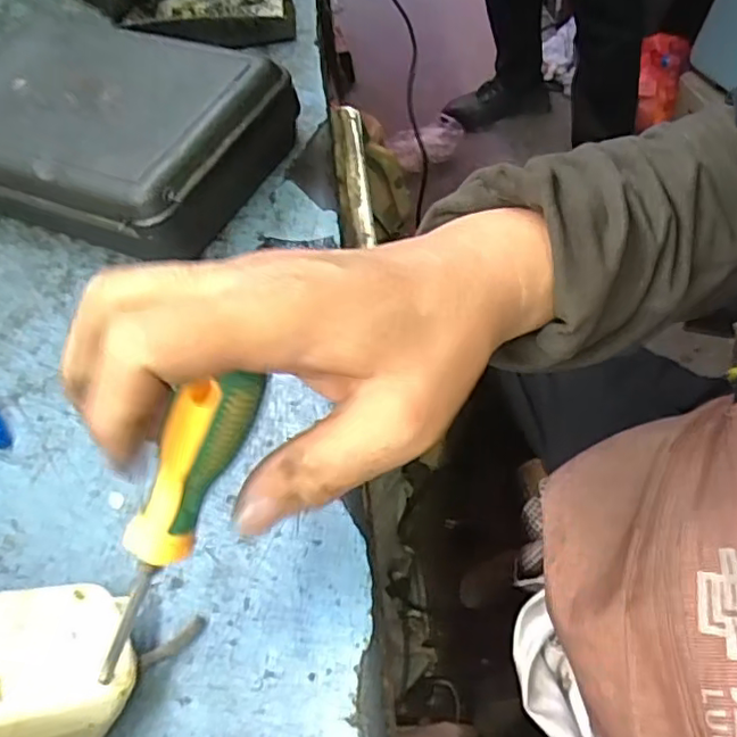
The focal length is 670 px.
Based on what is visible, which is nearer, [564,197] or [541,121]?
[564,197]

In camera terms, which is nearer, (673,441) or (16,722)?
(16,722)

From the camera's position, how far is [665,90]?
1.481m

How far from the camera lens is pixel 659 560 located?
0.332 meters

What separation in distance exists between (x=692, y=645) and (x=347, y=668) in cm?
15.4

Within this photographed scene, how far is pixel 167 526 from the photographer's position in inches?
10.07

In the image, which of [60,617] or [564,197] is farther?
[60,617]

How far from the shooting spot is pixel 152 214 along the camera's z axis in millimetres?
413

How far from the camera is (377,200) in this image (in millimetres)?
1420

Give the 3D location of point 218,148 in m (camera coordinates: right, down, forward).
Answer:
(-0.090, -0.142, 0.432)

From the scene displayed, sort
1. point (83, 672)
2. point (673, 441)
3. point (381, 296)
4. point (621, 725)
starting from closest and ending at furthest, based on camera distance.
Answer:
1. point (381, 296)
2. point (83, 672)
3. point (621, 725)
4. point (673, 441)

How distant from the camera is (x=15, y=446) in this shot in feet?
1.342

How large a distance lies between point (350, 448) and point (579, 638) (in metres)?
0.214

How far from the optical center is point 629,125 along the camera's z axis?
5.367 feet

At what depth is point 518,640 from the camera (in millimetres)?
471

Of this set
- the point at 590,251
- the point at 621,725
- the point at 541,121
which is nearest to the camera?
the point at 590,251

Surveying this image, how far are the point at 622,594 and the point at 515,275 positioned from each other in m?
0.192

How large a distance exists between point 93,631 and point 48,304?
229mm

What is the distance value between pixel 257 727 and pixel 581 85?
59.39 inches

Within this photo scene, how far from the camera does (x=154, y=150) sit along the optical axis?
1.407 feet

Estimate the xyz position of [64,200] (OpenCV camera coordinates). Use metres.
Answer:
(-0.181, -0.107, 0.440)

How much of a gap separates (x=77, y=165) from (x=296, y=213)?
0.133 meters

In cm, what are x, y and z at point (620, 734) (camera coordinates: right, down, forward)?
(12.8, 17.8, 33.4)
